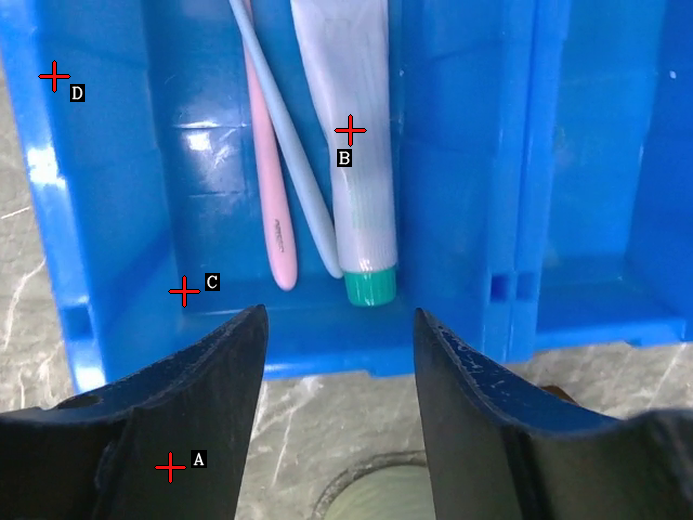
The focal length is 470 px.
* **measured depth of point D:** 13.2 cm
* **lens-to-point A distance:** 6.8 cm
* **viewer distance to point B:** 22.5 cm
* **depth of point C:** 26.1 cm
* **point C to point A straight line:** 20.3 cm
